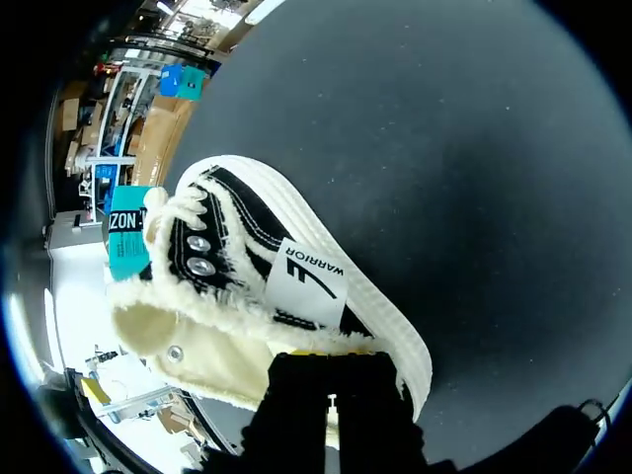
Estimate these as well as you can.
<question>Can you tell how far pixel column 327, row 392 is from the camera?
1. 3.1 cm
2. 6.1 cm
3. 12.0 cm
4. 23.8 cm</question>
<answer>2</answer>
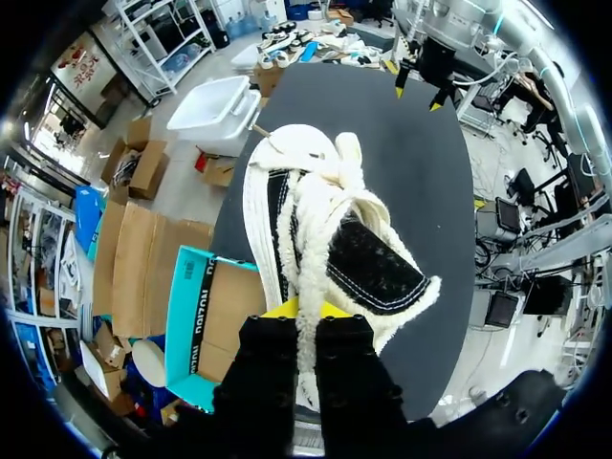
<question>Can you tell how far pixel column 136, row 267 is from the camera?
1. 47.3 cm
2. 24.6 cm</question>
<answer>1</answer>
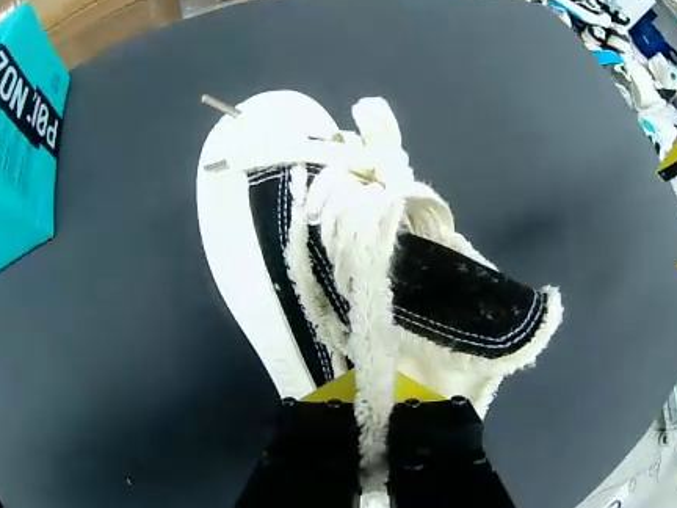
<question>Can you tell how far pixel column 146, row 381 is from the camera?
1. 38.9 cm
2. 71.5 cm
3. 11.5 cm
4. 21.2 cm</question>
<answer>4</answer>
